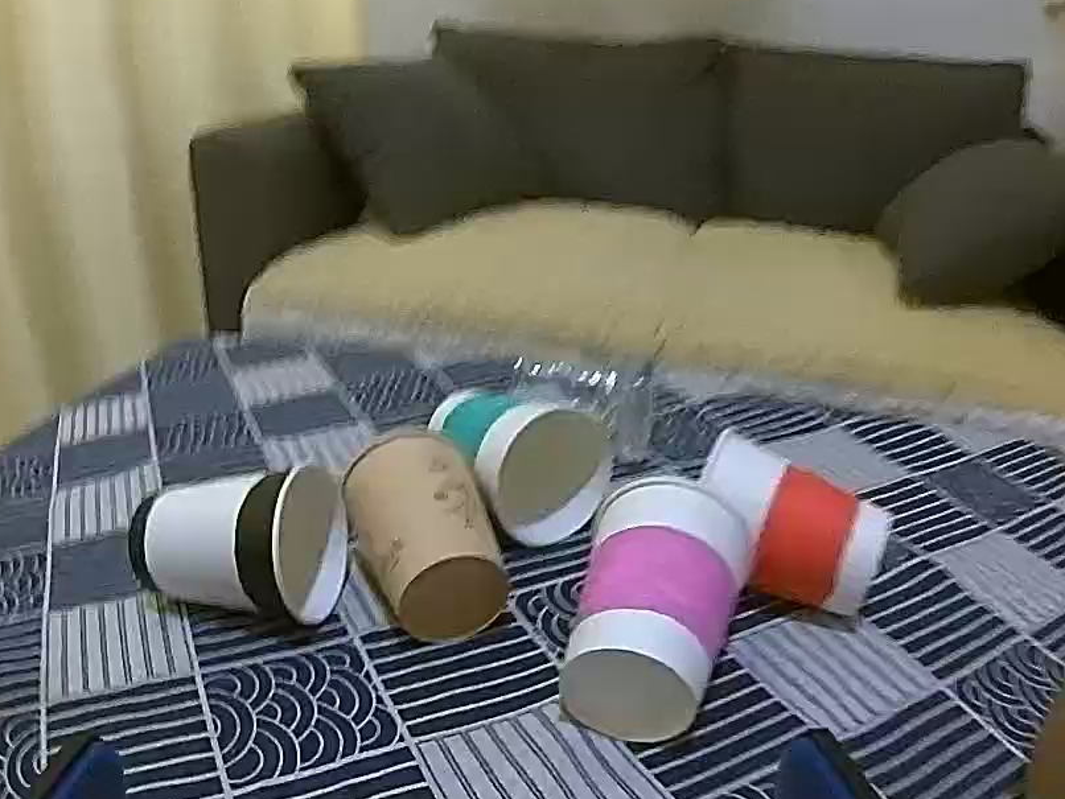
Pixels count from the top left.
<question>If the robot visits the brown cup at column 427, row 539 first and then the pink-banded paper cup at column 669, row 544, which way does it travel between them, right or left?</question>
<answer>Right.</answer>
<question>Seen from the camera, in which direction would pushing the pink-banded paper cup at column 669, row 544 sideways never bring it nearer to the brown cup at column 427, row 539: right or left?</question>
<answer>Right.</answer>
